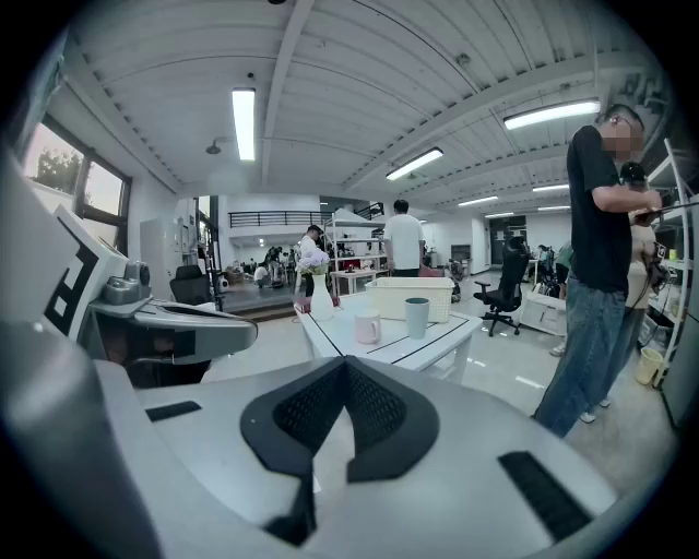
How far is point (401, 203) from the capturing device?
6.564 ft

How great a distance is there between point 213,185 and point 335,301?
12.754ft

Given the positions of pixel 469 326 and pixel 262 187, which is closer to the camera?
pixel 469 326

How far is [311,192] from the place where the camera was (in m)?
3.689

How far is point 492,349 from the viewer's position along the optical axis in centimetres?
141.8

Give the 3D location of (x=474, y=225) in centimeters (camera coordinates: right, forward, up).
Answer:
(443.7, 491.6, 184.1)

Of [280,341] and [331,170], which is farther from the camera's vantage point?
[331,170]

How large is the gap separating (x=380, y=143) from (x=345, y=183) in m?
1.620

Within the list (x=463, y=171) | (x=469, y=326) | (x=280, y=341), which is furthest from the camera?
(x=463, y=171)

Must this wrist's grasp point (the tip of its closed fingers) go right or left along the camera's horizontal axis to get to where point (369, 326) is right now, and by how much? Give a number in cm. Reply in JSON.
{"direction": "right", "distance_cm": 6.7}

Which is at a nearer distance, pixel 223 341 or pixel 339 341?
pixel 223 341

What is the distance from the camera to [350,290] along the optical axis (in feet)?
9.027

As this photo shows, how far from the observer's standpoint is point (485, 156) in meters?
2.184

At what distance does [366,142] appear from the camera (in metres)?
2.228

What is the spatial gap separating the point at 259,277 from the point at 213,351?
5160mm

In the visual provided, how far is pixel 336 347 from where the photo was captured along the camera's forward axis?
1.589 ft

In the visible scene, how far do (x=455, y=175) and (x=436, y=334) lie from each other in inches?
166.29

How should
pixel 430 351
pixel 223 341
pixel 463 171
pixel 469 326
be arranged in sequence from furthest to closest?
pixel 463 171 > pixel 469 326 > pixel 430 351 > pixel 223 341

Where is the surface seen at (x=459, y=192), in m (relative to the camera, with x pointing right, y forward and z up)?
(3.227, 4.032, 2.490)

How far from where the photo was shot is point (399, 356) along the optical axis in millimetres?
423

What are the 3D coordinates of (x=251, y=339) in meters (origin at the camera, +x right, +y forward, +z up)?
(-0.088, 0.132, -0.056)

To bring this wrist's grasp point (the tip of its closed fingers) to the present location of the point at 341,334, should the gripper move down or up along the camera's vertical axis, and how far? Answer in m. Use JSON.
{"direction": "down", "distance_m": 0.152}

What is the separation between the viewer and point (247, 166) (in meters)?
2.460

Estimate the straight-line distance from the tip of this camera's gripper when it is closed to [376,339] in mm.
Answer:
412

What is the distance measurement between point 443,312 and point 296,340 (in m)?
2.014

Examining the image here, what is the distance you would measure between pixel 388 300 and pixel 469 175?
4.034 metres

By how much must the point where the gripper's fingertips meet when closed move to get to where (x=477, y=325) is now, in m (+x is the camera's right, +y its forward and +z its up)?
(0.495, 0.417, -0.132)
